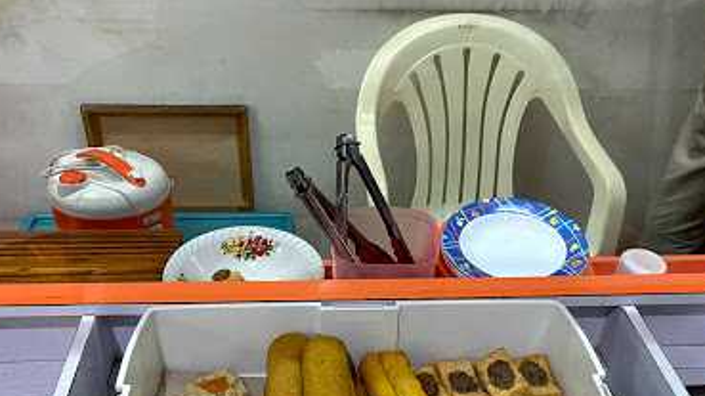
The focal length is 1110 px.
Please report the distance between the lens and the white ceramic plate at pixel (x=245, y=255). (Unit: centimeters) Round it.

131 centimeters

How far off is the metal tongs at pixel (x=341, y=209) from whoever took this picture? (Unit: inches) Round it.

49 inches

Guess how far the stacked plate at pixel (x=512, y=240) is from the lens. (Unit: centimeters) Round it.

135 centimeters

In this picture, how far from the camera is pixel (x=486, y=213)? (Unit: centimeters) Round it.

138 centimeters

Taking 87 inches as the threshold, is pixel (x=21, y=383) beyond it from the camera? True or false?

False

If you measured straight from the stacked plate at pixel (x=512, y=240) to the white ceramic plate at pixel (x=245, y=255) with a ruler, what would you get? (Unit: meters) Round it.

0.33 meters

